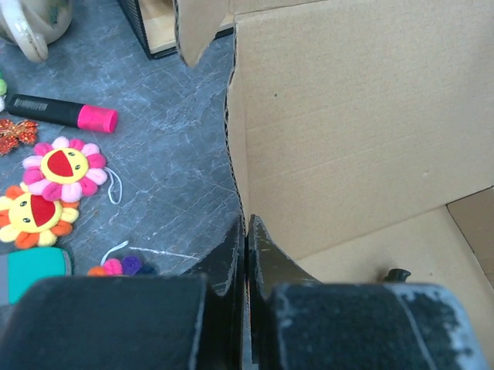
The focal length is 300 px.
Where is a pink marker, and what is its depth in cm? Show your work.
Pixel: (67, 113)
Edges: (8, 102), (116, 123)
Span in the image = √((116 - 8)² + (123 - 102)²) = 110 px
True span ≈ 10.8 cm
Distance from the camera = focal length × true span / span in the image = 300 × 10.8 / 110 = 29.5 cm
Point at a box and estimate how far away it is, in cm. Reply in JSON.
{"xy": [359, 105], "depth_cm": 17.1}
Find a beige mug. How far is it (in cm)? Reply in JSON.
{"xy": [32, 23], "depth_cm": 29.0}
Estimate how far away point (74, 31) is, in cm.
35.5
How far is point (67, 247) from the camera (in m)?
0.281
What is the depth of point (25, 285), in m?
0.248
